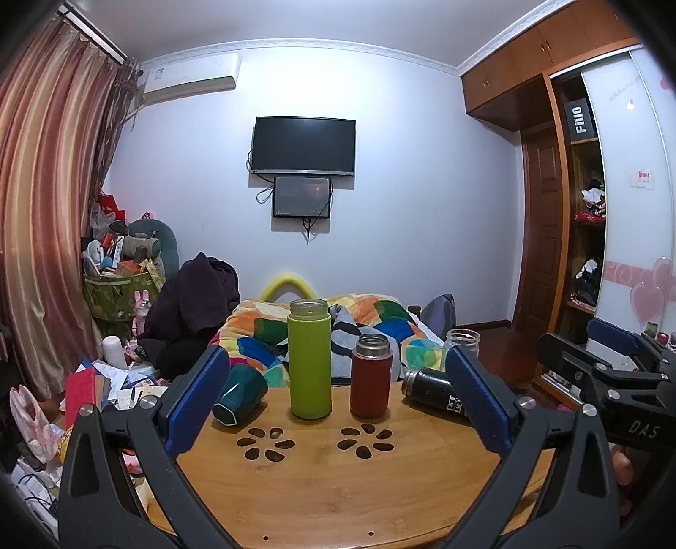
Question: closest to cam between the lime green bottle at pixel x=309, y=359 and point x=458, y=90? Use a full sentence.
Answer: Between the lime green bottle at pixel x=309, y=359 and point x=458, y=90, the one that comes first in depth is the lime green bottle at pixel x=309, y=359.

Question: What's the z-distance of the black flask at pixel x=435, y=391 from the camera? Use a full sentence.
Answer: The estimated depth of the black flask at pixel x=435, y=391 from the camera is 0.35 m.

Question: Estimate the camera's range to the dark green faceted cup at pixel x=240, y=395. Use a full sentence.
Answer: The depth at the dark green faceted cup at pixel x=240, y=395 is 0.32 m.

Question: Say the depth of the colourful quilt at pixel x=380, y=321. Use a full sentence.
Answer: The colourful quilt at pixel x=380, y=321 sits 1.03 m from the camera.

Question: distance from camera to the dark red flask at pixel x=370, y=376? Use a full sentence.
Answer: Looking through the camera, the dark red flask at pixel x=370, y=376 is about 0.35 m away.

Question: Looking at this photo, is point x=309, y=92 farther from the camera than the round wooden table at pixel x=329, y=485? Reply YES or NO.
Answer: YES

